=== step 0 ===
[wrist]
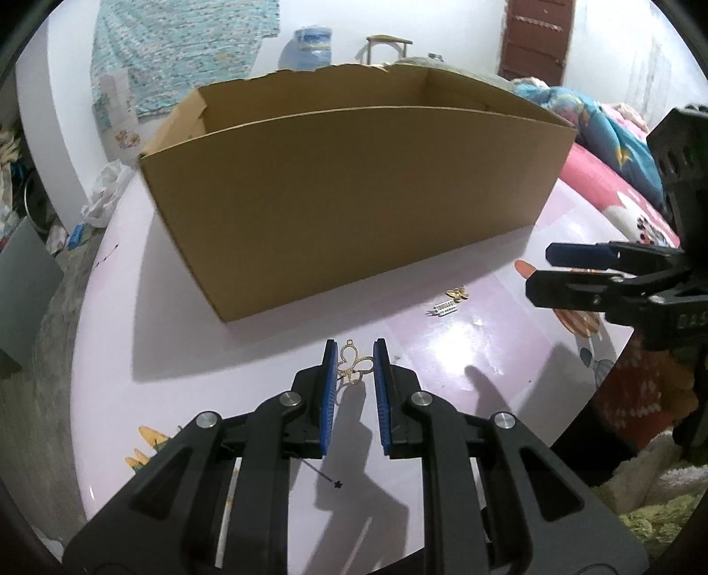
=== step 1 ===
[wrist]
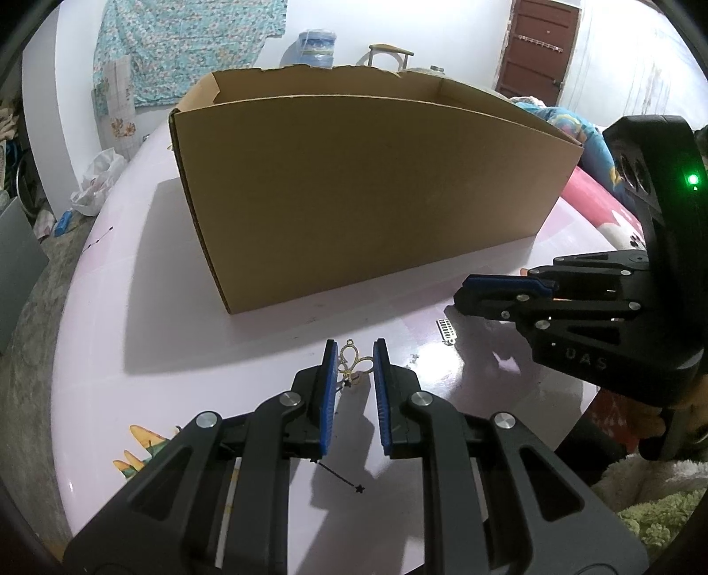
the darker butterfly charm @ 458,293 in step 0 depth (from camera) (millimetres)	174
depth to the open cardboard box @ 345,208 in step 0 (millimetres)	125
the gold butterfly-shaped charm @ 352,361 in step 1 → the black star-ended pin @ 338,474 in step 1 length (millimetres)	59
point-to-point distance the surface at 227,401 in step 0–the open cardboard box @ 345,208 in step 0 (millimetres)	117
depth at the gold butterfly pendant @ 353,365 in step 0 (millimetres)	142
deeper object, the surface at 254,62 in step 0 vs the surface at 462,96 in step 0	surface at 254,62 in step 0
